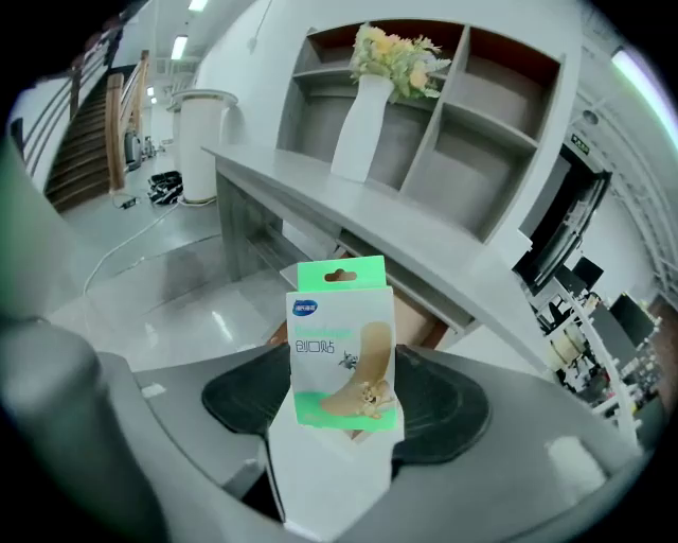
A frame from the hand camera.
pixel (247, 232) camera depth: 731 mm
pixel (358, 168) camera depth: 321 mm
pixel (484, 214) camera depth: 362 mm
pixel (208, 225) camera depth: 743 mm
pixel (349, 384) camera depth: 86 mm
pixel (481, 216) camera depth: 369 mm
